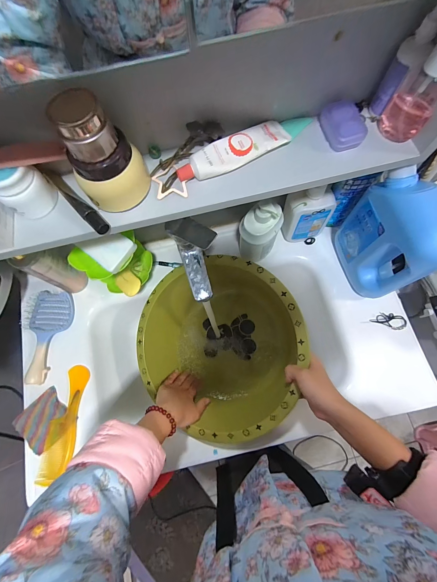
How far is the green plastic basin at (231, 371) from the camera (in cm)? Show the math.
Endpoints: (222, 254), (223, 446)
Actual size ≈ 39.7 cm
Size in the image = √((223 − 222)² + (446 − 254)²) = 192 px
Focal length ≈ 260 px
Depth = focal length × actual size ÷ size in the image = 260 × 39.7 ÷ 192 = 53.8 cm
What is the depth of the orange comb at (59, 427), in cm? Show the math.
Endpoints: (83, 366), (47, 486)
Actual size ≈ 24.3 cm
Size in the image = √((83 − 47)² + (486 − 366)²) = 125 px
Depth = focal length × actual size ÷ size in the image = 260 × 24.3 ÷ 125 = 50.5 cm
